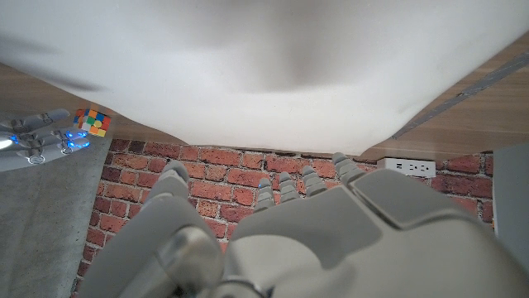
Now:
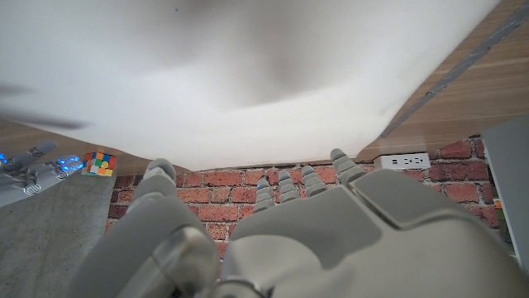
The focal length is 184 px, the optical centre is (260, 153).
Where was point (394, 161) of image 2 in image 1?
[399, 166]
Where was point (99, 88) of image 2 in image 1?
[85, 31]
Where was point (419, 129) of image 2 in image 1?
[434, 135]
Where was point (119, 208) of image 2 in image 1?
[112, 170]
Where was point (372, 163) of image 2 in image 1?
[375, 164]
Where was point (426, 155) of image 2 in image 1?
[433, 163]
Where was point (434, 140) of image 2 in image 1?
[445, 149]
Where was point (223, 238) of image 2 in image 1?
[213, 216]
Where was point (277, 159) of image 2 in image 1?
[277, 145]
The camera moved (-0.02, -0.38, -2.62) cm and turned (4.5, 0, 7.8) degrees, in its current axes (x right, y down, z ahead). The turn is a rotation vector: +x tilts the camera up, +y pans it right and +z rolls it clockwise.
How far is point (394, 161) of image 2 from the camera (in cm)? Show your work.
In image 1: (399, 166)
Lens distortion: small
Corrected for the turn = (399, 166) rotated by (-4.5, 0, -7.8) degrees = (401, 161)
Shift in x = 401 − 394 = 7 px, too small to triangulate
Depth ≈ 61.2 cm
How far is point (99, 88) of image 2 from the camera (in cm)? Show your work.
In image 1: (85, 31)
Lens distortion: small, but non-square pixels can throw off triangulation
Depth ≈ 24.3 cm
